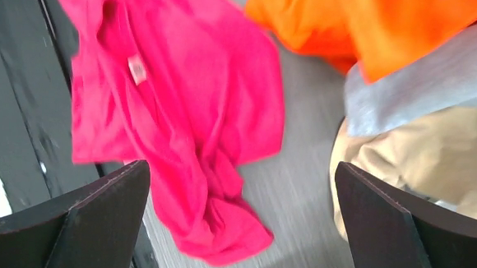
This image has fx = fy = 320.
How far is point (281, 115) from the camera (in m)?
0.44
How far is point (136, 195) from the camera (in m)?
0.13
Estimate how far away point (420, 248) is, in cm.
7.7
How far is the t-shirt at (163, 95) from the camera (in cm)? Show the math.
Actual span ≈ 27.2 cm
Edge pixels: (71, 107), (282, 81)
Span in pixels = √((282 - 71)² + (107 - 81)²) = 213 px
Depth = focal length × actual span / span in pixels = 320 × 27.2 / 213 = 40.9 cm
